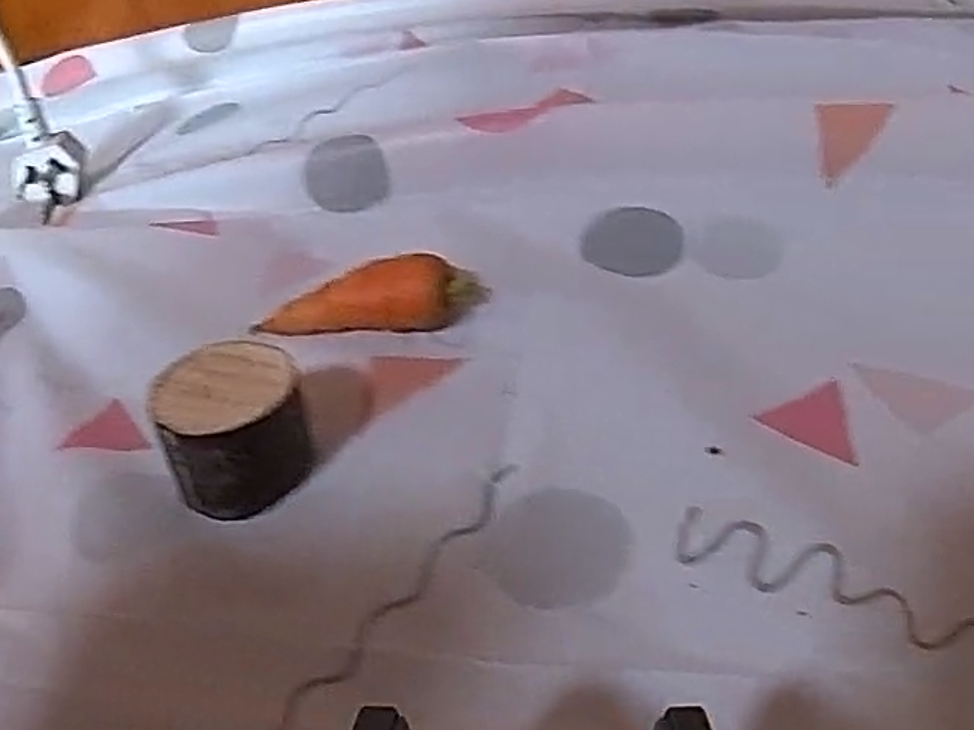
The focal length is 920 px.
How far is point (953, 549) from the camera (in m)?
0.177
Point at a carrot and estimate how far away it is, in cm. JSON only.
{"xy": [412, 289], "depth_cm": 23.9}
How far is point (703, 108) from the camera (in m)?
0.269
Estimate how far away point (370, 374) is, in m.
0.238
